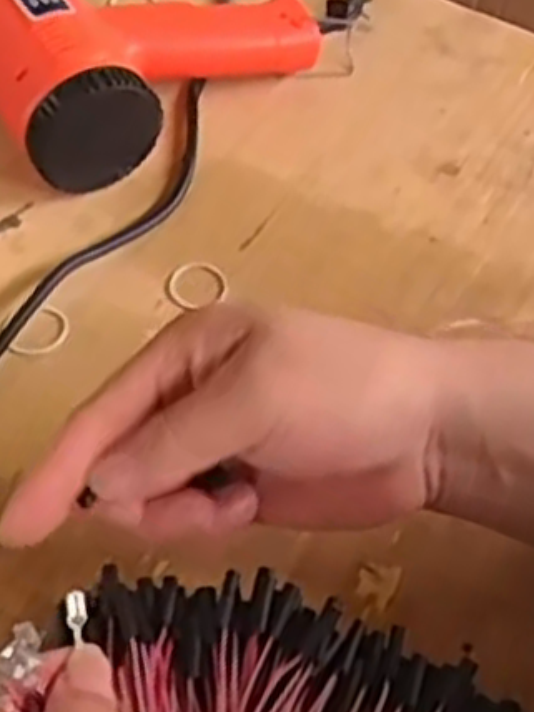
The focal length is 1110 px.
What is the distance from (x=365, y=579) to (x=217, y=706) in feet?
0.263

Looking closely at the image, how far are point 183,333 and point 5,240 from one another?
19.8 cm

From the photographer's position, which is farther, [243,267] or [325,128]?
[325,128]

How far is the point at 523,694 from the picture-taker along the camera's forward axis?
43.7 cm

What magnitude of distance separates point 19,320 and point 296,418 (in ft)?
0.653

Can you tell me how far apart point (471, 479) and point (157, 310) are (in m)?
0.192

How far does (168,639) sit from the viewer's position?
42.1 centimetres

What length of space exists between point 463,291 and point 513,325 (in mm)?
29

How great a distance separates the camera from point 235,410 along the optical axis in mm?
370

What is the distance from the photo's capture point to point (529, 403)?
0.384 metres

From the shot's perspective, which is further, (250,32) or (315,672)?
(250,32)

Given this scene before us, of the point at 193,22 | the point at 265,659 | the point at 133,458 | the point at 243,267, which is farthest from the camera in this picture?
the point at 193,22

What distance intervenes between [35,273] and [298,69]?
0.205 metres

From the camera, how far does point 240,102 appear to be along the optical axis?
0.617 m

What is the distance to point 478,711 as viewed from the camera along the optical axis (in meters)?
0.423

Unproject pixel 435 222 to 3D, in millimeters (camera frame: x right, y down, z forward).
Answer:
(88, -70, 576)

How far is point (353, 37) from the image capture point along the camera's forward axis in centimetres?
66.9

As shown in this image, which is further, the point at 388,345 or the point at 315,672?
the point at 315,672

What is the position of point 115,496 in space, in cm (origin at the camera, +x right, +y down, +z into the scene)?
(-5.1, 4.6, 38.1)

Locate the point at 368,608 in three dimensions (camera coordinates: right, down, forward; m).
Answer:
(0.040, 0.098, 0.456)

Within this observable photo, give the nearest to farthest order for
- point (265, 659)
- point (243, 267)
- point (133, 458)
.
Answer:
point (133, 458)
point (265, 659)
point (243, 267)

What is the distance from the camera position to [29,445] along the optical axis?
47.9 centimetres

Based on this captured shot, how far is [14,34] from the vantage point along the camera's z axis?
0.546 metres
